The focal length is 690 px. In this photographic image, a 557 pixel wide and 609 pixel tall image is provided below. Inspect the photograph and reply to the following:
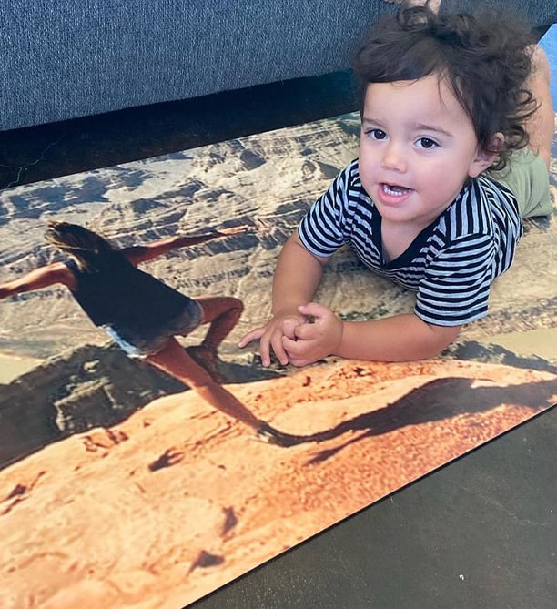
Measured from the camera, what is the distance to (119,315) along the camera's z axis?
944mm

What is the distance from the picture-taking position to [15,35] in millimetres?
1129

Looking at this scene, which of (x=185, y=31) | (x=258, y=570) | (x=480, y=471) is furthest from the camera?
(x=185, y=31)

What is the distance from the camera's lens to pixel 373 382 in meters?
0.92

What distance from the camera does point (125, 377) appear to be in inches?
34.4

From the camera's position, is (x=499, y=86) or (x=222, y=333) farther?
(x=222, y=333)

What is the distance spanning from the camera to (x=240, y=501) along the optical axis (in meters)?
0.76

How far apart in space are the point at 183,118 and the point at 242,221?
0.50 metres

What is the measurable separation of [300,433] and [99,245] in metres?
0.44

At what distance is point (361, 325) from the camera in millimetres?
925

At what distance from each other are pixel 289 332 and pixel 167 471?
23cm

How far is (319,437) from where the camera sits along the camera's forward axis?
839 millimetres

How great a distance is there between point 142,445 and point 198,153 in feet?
2.16

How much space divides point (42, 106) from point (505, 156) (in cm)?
82

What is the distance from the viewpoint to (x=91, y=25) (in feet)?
3.86

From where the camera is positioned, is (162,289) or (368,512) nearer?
(368,512)

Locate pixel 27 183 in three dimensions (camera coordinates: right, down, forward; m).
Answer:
(-0.45, -0.22, 1.24)

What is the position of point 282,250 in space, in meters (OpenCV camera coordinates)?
(0.01, -0.08, 1.04)

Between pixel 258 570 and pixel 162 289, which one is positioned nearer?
pixel 258 570

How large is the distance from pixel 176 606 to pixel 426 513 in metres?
0.31

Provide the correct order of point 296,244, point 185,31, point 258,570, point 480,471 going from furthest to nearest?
point 185,31, point 296,244, point 480,471, point 258,570

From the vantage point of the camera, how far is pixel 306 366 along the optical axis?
0.93 metres

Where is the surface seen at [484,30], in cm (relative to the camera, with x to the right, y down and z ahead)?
(24, -32, 82)
